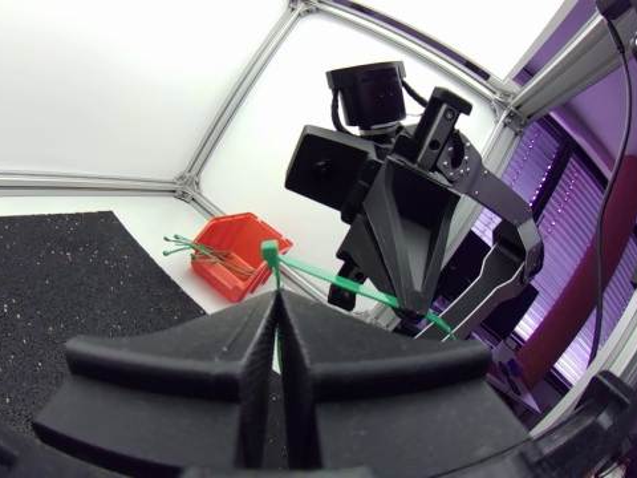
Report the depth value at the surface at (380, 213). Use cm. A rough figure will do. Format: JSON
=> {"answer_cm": 15}
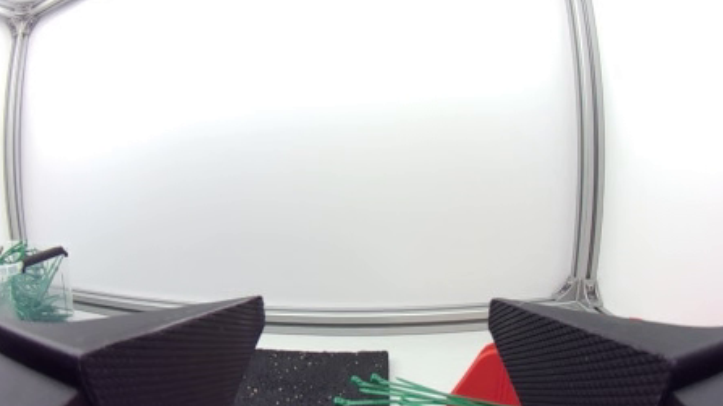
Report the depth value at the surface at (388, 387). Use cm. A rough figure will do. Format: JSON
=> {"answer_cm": 32}
